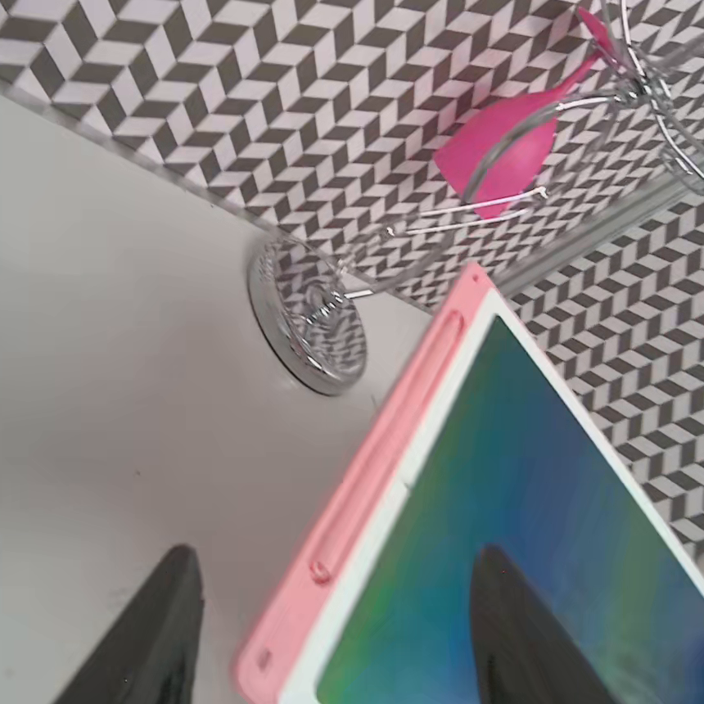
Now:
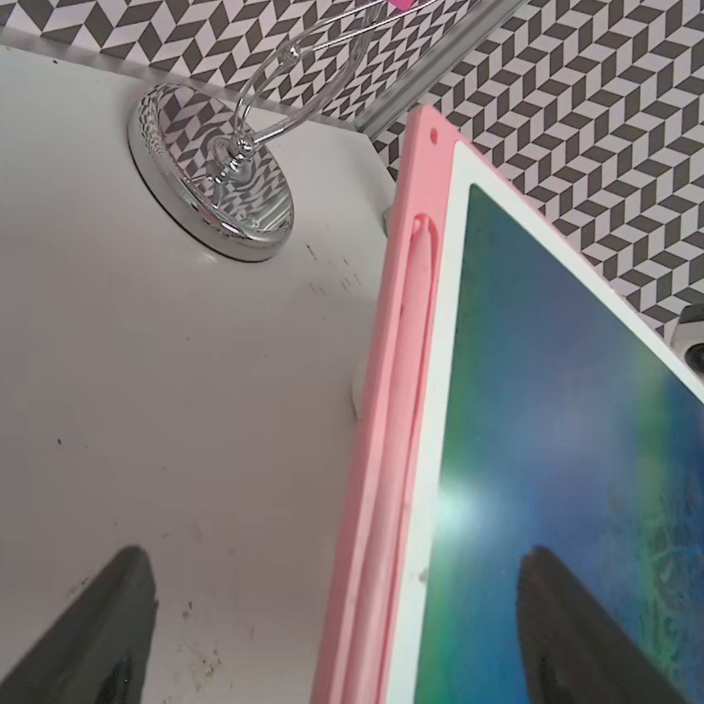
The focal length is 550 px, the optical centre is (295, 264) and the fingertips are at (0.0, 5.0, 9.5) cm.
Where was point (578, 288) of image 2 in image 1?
[589, 446]
